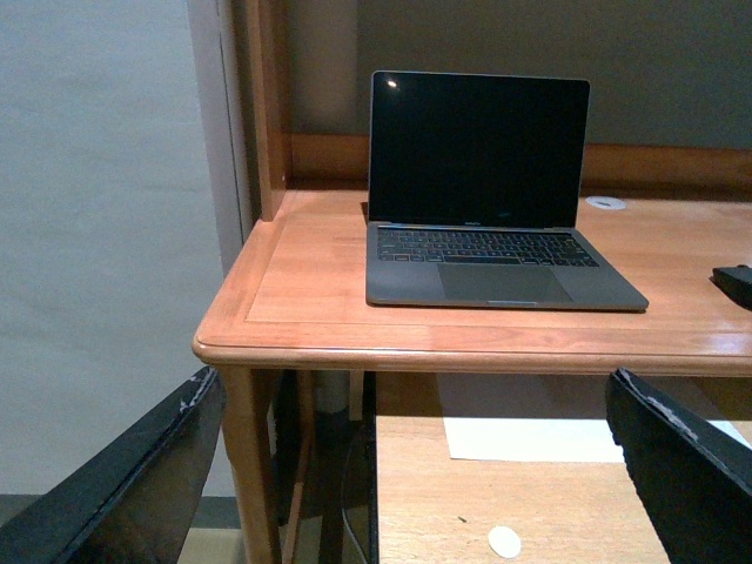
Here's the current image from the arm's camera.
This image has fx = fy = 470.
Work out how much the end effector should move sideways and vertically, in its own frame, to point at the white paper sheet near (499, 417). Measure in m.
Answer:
It's 0.103 meters right and 0.239 meters down in the gripper's frame.
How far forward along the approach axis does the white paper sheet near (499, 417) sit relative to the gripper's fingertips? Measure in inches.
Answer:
The white paper sheet near (499, 417): 8.9 inches.
